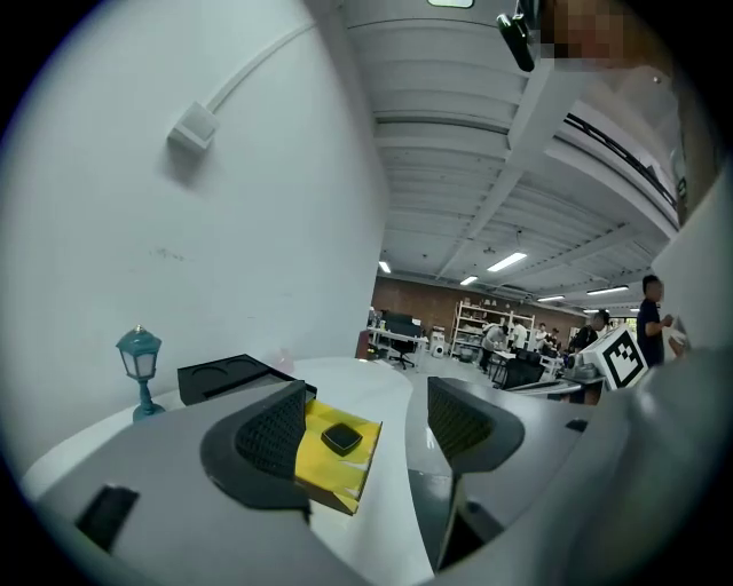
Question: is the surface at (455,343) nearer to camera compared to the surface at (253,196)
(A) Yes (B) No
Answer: B

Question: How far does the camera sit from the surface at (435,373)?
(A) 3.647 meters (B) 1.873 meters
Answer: A

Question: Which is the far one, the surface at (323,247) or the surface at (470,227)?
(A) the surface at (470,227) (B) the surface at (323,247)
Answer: A

